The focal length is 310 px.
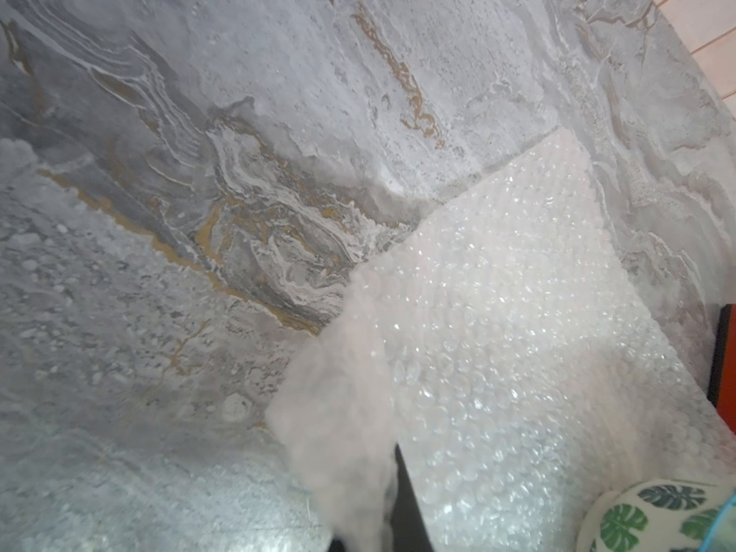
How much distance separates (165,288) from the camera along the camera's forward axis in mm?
115

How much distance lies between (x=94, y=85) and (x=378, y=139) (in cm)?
10.6

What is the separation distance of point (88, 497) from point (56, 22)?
14.5 cm

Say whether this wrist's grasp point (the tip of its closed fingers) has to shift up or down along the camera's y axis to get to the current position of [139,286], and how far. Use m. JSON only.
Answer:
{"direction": "up", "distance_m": 0.049}

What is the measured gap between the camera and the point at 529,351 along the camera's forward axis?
174 mm

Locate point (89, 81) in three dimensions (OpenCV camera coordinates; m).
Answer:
(-0.093, -0.061, 0.110)

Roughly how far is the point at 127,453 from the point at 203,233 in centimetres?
7.5

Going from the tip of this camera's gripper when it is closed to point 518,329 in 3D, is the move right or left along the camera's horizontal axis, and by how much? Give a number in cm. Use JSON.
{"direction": "right", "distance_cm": 8.1}

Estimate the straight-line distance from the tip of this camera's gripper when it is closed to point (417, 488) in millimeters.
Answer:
65

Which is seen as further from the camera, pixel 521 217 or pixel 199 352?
pixel 521 217

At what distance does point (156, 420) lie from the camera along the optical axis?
111mm

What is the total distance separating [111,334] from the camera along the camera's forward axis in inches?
4.27

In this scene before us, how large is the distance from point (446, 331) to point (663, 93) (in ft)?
1.014

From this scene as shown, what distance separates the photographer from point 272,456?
12.5cm

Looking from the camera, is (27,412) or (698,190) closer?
(27,412)

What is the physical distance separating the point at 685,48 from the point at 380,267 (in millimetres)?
389

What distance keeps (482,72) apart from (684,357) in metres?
0.288

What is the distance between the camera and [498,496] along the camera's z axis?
0.153 meters

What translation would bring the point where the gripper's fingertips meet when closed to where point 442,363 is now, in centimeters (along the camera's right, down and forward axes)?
(3.3, -1.1, 5.8)

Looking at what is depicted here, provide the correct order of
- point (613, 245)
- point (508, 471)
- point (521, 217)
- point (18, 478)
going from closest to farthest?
1. point (18, 478)
2. point (508, 471)
3. point (521, 217)
4. point (613, 245)

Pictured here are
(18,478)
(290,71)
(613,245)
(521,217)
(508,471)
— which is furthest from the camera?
(613,245)

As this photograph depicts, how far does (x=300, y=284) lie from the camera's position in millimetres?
133

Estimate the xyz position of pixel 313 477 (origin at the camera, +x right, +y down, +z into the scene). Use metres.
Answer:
(-0.023, 0.080, 0.130)

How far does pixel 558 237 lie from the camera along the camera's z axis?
0.194 m

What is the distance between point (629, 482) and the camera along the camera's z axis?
0.633 ft

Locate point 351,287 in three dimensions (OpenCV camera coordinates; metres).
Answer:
(-0.007, 0.005, 0.142)

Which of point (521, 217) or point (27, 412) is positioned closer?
point (27, 412)
